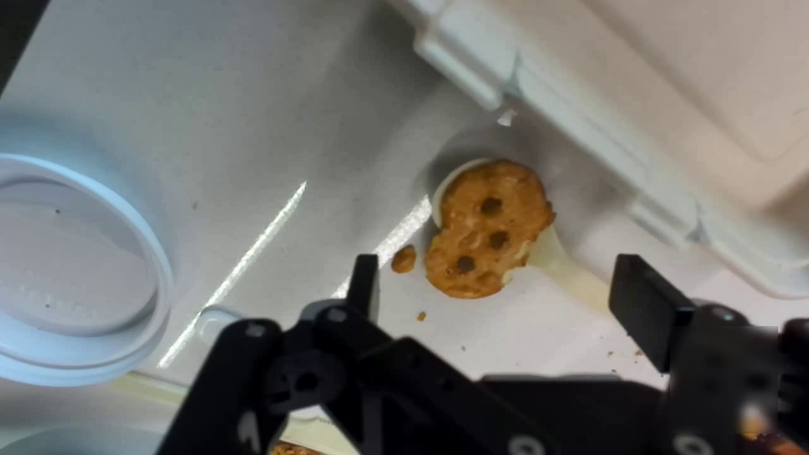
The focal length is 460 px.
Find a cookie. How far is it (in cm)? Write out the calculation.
Pixel: (490, 234)
Opposite edges: (442, 291), (526, 166)
Size in pixels = sqrt((526 - 442)^2 + (291 - 166)^2) = 151 px
Physical size ≈ 5.9 cm
Depth = focal length * physical size / size in pixels = 460 * 5.9 / 151 = 18.0 cm
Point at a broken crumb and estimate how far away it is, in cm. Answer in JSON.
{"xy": [404, 259], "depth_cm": 18.5}
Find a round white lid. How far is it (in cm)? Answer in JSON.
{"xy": [76, 272], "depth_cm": 17.8}
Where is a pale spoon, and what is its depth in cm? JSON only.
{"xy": [568, 275], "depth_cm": 19.4}
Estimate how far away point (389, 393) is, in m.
0.088
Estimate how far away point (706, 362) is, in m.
0.091
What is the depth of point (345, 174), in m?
0.169
